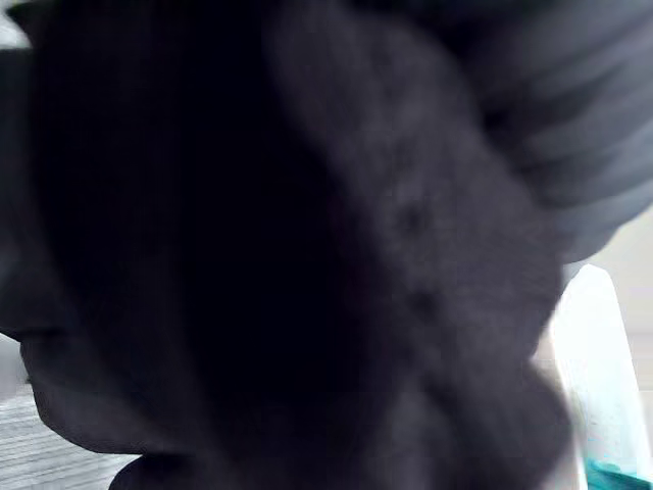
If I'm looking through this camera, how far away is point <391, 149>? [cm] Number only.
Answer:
5.5
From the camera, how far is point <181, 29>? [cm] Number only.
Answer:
5.0
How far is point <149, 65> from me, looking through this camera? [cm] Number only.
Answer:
5.4
